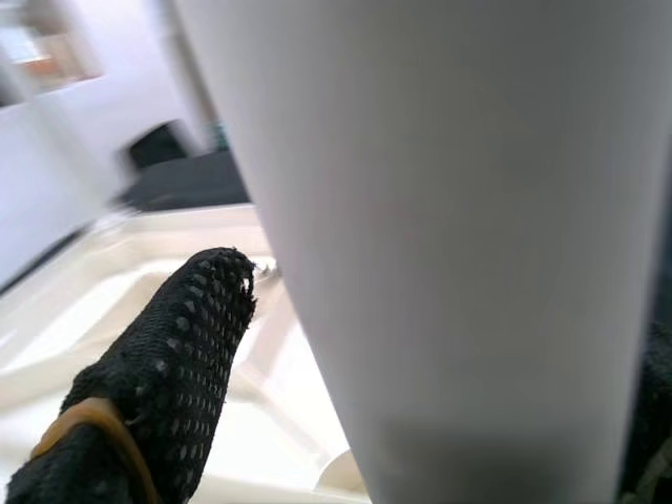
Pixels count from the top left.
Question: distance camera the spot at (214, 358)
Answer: I'd say 7.0cm.

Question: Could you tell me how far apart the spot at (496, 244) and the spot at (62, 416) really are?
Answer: It comes to 6.0cm.

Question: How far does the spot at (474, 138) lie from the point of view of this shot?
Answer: Somewhere near 4.0cm.

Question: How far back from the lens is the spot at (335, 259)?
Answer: That's 5.1cm.

